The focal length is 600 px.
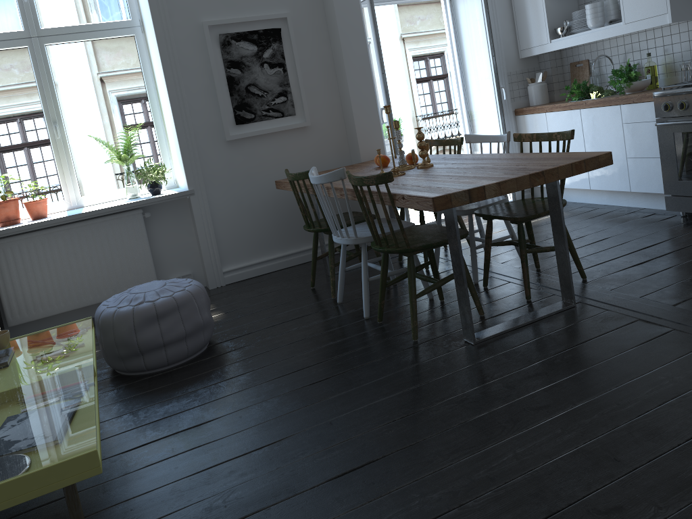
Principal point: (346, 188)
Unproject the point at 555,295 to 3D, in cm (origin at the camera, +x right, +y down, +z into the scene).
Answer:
(109, 56, 309)

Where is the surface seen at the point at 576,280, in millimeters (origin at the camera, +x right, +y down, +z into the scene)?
(1260, 505, 3259)

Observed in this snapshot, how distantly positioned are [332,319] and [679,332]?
1.71 m

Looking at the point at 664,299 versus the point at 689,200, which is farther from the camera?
the point at 689,200

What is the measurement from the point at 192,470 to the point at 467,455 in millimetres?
945

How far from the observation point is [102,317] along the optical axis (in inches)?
119

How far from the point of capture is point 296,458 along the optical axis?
202cm

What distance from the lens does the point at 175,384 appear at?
2.83m

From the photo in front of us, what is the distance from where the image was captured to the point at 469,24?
16.8 metres

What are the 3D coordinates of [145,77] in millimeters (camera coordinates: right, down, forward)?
(-1585, -879, 4706)

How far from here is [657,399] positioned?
1991 millimetres

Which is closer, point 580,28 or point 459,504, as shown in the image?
point 459,504

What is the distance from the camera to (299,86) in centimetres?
469

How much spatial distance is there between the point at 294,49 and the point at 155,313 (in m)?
2.46

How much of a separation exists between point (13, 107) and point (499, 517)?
13.9 feet

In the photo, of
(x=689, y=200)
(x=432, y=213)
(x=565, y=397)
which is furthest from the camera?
(x=432, y=213)

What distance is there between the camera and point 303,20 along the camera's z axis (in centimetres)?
471

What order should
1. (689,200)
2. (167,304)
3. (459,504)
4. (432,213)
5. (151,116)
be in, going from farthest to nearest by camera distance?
(432,213)
(151,116)
(689,200)
(167,304)
(459,504)

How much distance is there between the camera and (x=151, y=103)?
15.5ft

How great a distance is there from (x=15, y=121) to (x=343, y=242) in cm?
275

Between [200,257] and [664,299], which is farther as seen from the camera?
[200,257]

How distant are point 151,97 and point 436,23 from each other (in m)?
11.3

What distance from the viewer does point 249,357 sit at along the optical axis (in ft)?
9.87
